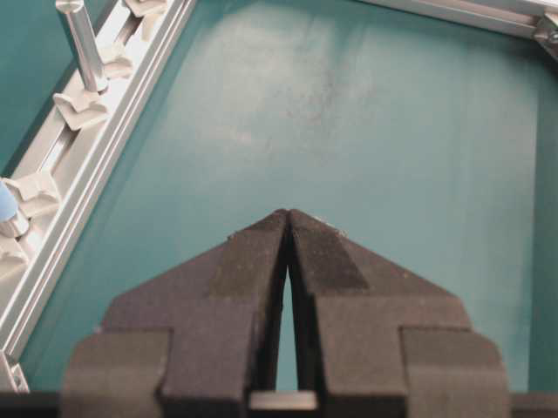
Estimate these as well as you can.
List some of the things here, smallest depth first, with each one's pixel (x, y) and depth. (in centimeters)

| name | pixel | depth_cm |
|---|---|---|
| silver metal rod | [73, 14] | 22.8 |
| silver aluminum rail | [79, 163] | 25.0 |

